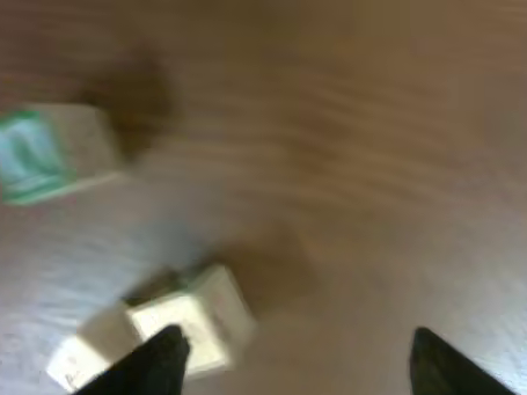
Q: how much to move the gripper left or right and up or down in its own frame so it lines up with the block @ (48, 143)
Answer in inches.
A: left: 3.4; up: 1.5
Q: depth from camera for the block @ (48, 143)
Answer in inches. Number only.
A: 5.2
